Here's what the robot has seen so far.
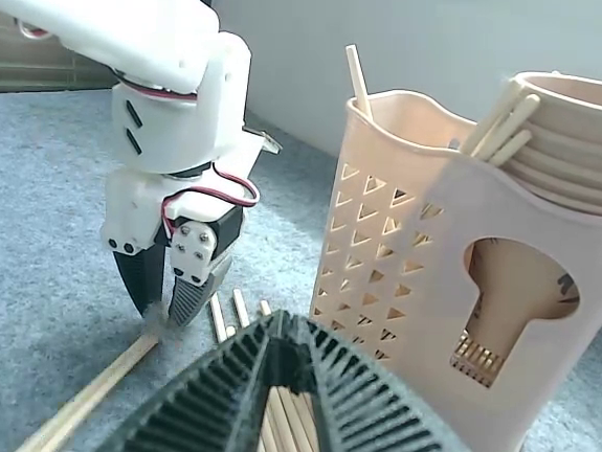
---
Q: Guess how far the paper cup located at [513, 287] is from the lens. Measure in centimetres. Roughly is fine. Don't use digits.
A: twenty centimetres
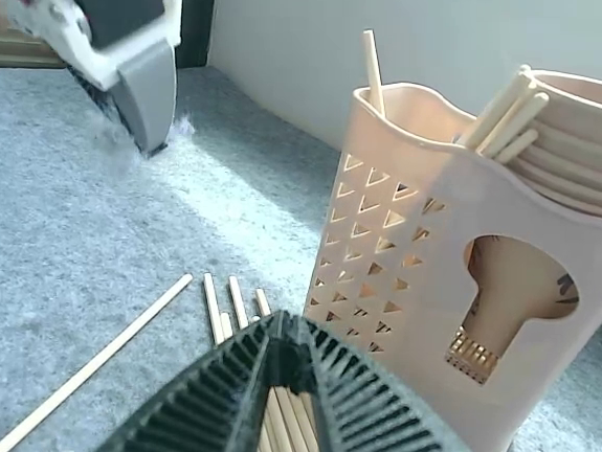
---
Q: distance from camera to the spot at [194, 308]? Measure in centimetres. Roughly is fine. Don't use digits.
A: thirty-one centimetres
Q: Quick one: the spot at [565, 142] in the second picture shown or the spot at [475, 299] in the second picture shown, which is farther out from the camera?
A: the spot at [475, 299] in the second picture shown
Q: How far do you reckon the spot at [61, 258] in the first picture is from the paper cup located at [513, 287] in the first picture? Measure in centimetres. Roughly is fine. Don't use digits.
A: thirty centimetres
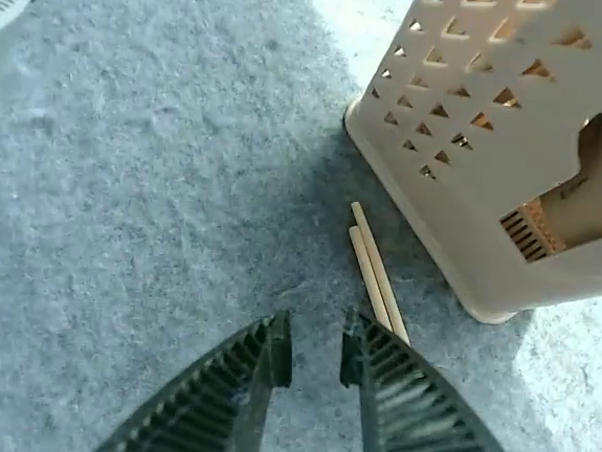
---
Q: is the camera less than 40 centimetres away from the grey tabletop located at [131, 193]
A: yes
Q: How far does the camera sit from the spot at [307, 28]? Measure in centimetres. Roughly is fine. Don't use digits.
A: twenty-eight centimetres
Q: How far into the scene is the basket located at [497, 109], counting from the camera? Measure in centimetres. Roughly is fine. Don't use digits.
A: seventeen centimetres
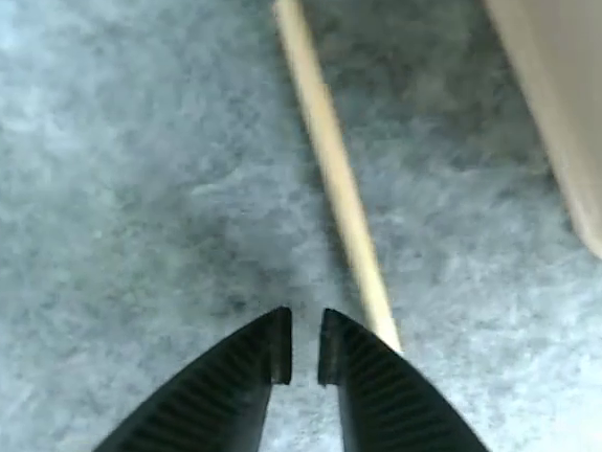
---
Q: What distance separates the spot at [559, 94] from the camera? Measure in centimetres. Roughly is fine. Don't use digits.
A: ten centimetres
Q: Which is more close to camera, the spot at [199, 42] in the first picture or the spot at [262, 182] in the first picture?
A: the spot at [199, 42] in the first picture
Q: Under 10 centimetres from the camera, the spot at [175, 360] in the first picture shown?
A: no
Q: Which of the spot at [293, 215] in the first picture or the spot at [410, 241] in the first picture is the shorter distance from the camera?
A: the spot at [410, 241] in the first picture
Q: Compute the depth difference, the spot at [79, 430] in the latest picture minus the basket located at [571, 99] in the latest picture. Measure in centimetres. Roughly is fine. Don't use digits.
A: three centimetres
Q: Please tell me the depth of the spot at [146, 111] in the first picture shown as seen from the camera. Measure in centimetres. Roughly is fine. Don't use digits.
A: twenty-two centimetres
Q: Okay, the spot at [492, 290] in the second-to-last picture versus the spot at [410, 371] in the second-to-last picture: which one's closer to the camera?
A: the spot at [410, 371] in the second-to-last picture
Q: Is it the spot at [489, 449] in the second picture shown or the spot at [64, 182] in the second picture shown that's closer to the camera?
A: the spot at [489, 449] in the second picture shown
